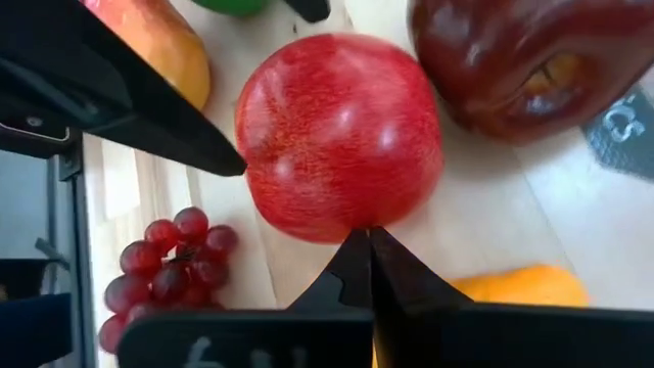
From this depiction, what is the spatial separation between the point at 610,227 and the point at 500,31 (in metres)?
0.089

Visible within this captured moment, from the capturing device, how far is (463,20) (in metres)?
0.102

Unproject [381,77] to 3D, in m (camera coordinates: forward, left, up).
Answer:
(0.105, -0.015, 0.036)

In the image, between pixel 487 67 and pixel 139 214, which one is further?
pixel 139 214

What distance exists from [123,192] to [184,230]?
3.67 inches

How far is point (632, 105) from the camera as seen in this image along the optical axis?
131 mm

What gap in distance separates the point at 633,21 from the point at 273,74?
0.340ft

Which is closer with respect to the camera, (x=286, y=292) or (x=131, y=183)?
(x=286, y=292)

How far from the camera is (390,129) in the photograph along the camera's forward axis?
10.1 cm

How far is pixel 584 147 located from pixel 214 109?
0.200 metres

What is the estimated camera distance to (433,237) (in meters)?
0.150

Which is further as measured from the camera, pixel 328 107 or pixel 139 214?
pixel 139 214

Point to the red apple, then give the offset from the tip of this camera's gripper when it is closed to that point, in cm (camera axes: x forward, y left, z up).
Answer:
[341,133], offset (-0.9, 0.8, 3.5)

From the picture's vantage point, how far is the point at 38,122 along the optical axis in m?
0.237

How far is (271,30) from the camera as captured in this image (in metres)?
0.210

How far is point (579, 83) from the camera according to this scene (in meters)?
0.100

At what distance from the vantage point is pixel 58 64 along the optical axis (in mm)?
55

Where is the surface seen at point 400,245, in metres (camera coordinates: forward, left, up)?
(0.090, -0.018, -0.015)
